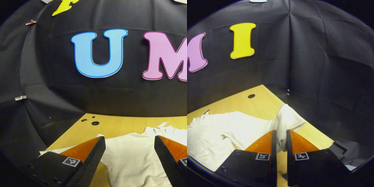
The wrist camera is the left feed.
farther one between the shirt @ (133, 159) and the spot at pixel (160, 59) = spot at pixel (160, 59)
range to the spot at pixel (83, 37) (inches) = 21.0
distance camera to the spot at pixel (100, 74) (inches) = 23.0
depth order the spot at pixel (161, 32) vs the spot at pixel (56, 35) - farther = spot at pixel (56, 35)
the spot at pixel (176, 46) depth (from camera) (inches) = 13.7
